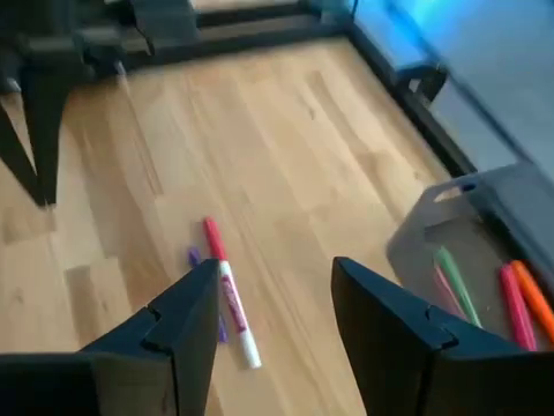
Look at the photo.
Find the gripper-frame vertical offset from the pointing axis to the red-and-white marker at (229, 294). Down 12.0 centimetres
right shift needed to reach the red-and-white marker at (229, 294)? No
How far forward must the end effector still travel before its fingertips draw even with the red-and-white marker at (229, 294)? Roughly 17.0 centimetres
